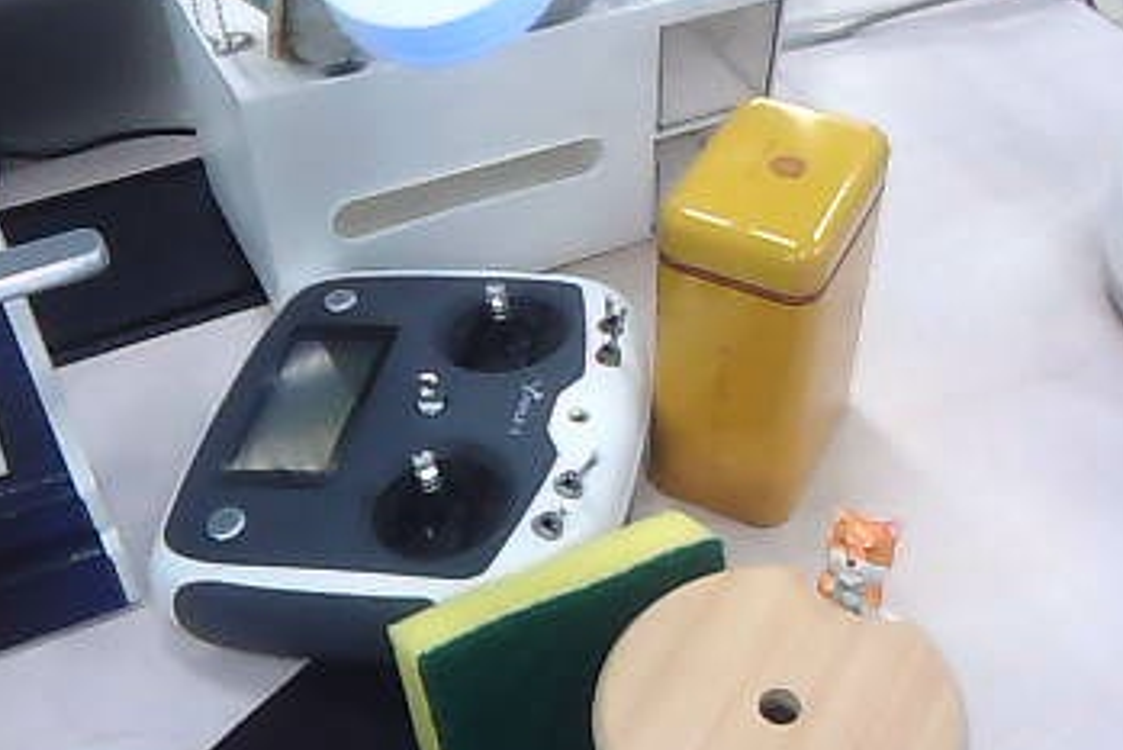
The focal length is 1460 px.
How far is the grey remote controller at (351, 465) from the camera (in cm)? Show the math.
Actual size ≈ 16.1 cm
Edges: (188, 465), (641, 465)
Apparent size = 641 - 188 = 453 px
Depth = focal length * actual size / apparent size = 1460 * 16.1 / 453 = 51.9 cm
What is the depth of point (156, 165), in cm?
70.6
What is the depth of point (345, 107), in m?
0.56
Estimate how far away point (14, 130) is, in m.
0.67
